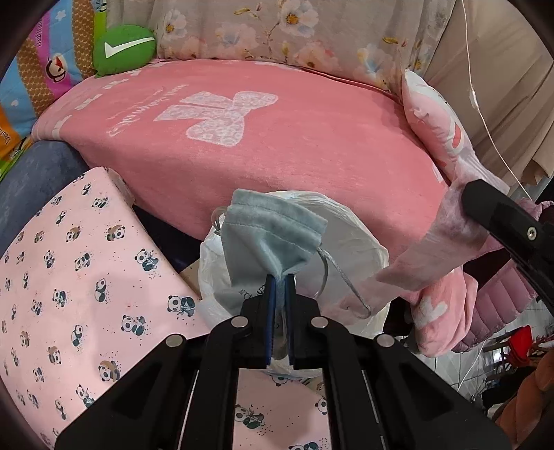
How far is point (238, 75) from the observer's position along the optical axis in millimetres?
544

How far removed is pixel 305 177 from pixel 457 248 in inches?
10.06

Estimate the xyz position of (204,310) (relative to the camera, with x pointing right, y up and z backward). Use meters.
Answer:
(-0.078, -0.084, -0.194)

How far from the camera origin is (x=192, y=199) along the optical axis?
0.372 meters

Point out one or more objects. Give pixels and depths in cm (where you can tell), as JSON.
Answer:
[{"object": "panda-print cover", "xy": [80, 277]}, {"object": "pink blanket", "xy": [294, 145], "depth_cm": 35.7}, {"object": "white-lined trash bin", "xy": [360, 249], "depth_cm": 31.5}, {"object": "green cushion", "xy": [123, 48]}, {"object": "thin silver cord", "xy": [341, 277]}, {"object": "grey-blue drawstring pouch", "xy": [268, 238], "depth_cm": 13.2}]

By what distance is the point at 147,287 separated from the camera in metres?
0.216

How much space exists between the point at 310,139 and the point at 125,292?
0.390 m

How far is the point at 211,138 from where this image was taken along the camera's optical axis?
327mm

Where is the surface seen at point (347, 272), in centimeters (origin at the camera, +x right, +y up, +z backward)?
(11.1, -7.9, -34.8)

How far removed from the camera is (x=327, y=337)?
6.8 centimetres

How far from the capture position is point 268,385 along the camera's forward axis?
0.596ft

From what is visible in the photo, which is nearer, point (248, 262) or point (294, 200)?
point (248, 262)

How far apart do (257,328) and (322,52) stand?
891 mm

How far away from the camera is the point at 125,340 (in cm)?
17.1

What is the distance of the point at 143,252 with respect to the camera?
9.45 inches

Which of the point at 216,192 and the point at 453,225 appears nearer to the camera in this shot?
the point at 453,225

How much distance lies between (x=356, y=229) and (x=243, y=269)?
0.226 m

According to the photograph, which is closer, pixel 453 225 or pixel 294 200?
pixel 453 225
